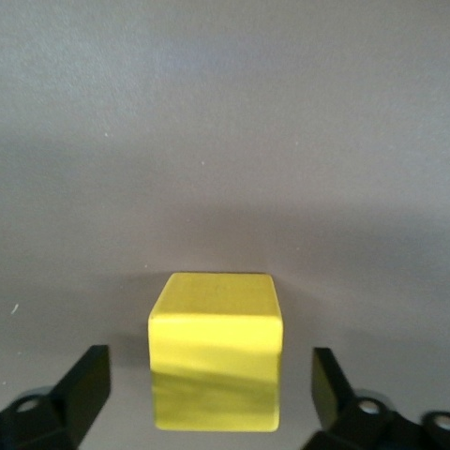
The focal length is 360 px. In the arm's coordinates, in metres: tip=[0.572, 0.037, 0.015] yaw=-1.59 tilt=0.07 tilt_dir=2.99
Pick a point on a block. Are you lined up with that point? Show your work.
Block: pixel (215, 352)
Spot straight below the gripper: (214, 358)
Gap right in the image ≈ 0.003 m
Gap up in the image ≈ 0.020 m
Image right, in the arm's axes = (cos(yaw), sin(yaw)) = (cos(-1.59), sin(-1.59)) = (-0.019, -1.000)
Image up, in the arm's axes = (-sin(yaw), cos(yaw)) = (1.000, -0.019)
Move = gap right · image right + gap up · image up = 0.003 · (-0.019, -1.000) + 0.020 · (1.000, -0.019) = (0.020, -0.003) m
Target = tip + move = (0.572, 0.037) + (0.020, -0.003) = (0.592, 0.034) m
Distance to move = √(0.020² + (-0.003)²) = 0.02022 m
Lined up (within 0.02 m)? 0.02022 ≥ 0.02, so no
